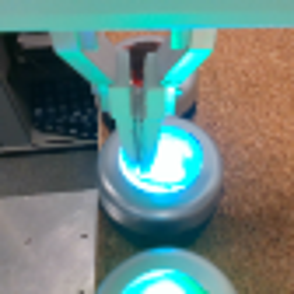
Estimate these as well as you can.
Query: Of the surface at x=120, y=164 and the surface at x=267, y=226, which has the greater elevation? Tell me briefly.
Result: Of the surface at x=120, y=164 and the surface at x=267, y=226, the surface at x=120, y=164 is higher.
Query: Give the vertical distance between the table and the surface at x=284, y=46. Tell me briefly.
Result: The surface at x=284, y=46 is 0.0 in above the table.
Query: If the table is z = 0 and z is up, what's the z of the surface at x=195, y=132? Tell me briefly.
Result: Relative to the table, the height of the surface at x=195, y=132 is 1.5 in.
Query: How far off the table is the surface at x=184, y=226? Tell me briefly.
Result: Relative to the table, the height of the surface at x=184, y=226 is 0.8 in.
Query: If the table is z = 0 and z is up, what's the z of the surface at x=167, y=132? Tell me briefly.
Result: Relative to the table, the height of the surface at x=167, y=132 is 1.6 in.
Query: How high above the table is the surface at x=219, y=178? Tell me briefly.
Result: The surface at x=219, y=178 is 1.2 in above the table.
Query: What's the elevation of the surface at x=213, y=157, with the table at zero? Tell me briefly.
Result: The surface at x=213, y=157 is 1.4 in above the table.
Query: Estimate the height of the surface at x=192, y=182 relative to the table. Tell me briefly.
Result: Relative to the table, the height of the surface at x=192, y=182 is 1.5 in.
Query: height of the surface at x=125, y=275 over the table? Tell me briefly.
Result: Relative to the table, the height of the surface at x=125, y=275 is 1.3 in.
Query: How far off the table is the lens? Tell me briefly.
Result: The lens's height over the table is 7.6 in.
